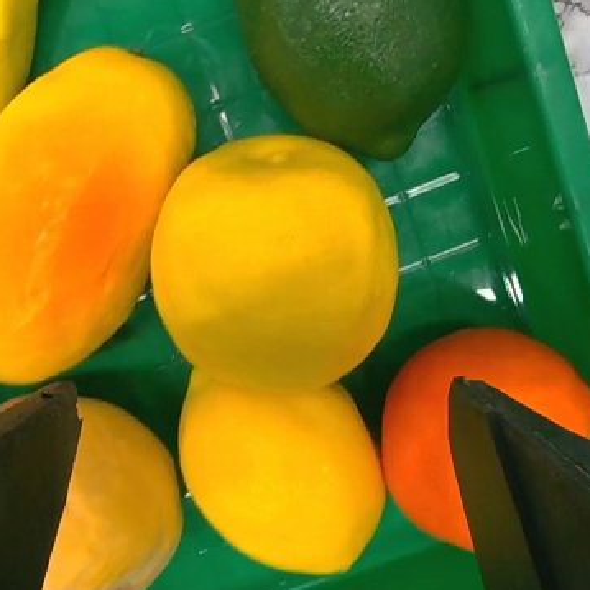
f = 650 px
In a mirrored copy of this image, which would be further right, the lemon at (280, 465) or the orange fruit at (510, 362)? the lemon
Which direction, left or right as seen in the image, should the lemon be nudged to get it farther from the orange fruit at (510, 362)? left
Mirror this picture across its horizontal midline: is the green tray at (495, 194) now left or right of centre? right
